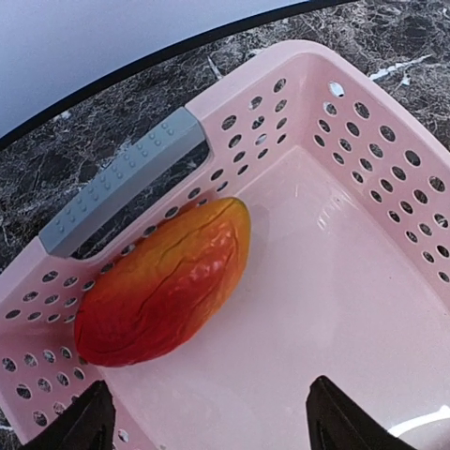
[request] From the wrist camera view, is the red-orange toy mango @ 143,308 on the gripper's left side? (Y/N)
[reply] Y
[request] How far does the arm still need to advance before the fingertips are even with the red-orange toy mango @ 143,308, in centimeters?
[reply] 5 centimeters
